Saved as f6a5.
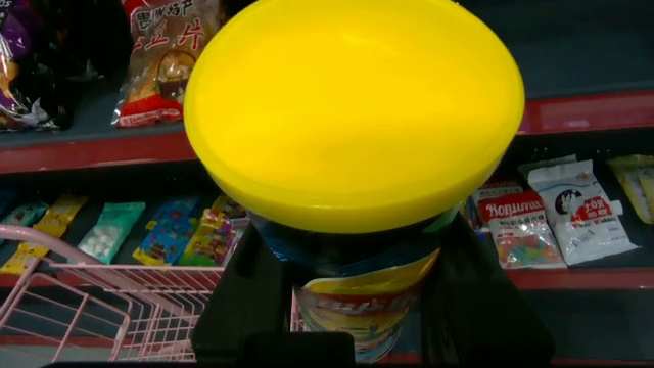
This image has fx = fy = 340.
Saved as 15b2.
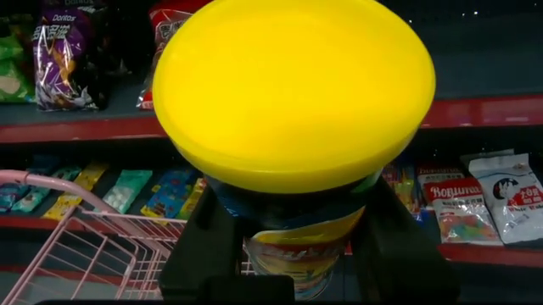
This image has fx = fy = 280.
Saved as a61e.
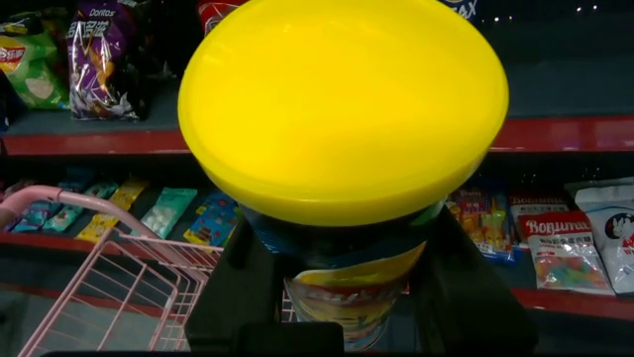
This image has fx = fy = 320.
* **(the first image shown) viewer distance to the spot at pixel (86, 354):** 111.1 cm
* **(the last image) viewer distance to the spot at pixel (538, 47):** 48.9 cm
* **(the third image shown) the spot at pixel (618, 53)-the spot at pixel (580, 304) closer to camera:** the spot at pixel (618, 53)
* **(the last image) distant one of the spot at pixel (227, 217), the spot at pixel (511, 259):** the spot at pixel (227, 217)
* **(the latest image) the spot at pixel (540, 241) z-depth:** 66.2 cm
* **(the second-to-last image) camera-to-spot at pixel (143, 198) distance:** 89.0 cm
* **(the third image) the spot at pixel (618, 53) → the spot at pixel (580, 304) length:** 46.0 cm
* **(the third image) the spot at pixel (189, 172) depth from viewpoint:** 105.2 cm
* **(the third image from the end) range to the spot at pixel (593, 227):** 67.0 cm
